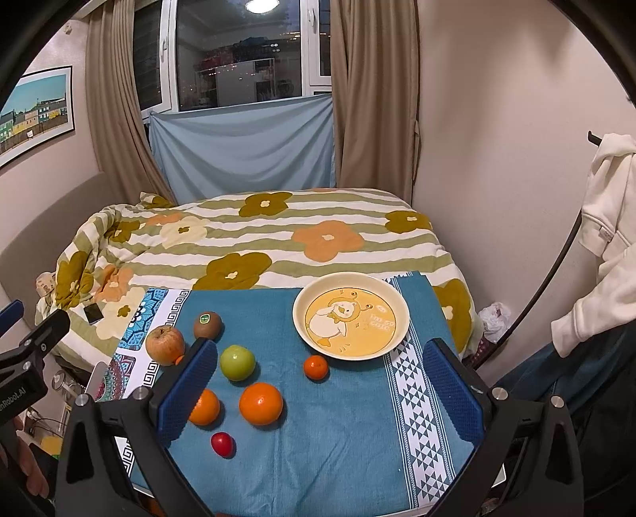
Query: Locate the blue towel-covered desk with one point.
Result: x=338, y=457
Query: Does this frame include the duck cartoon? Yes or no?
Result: Yes.
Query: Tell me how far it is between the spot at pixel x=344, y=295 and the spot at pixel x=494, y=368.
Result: About 81.9 centimeters.
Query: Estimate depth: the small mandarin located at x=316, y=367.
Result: About 33.5 centimeters.
